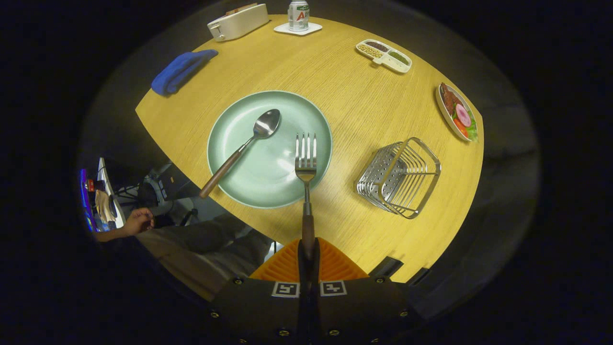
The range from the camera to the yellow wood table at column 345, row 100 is 10 in.
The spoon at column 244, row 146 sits 9 in from the camera.
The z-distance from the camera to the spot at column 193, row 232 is 13 in.
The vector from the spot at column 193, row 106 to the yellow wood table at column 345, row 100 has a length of 13 in.
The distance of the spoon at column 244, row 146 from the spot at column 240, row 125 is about 2 in.
